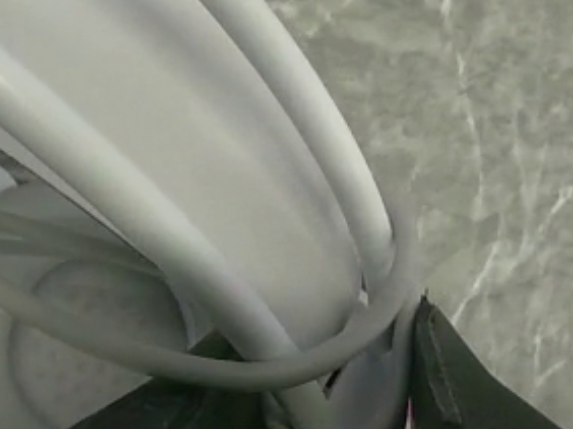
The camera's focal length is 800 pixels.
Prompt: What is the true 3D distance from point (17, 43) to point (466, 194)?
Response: Around 13in.

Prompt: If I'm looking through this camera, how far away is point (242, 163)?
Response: 5in, roughly.

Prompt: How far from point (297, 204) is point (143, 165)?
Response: Around 1in.

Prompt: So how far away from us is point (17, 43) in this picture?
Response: About 4in.

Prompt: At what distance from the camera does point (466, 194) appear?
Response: Somewhere near 16in.

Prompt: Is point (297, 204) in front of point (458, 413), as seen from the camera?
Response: nope

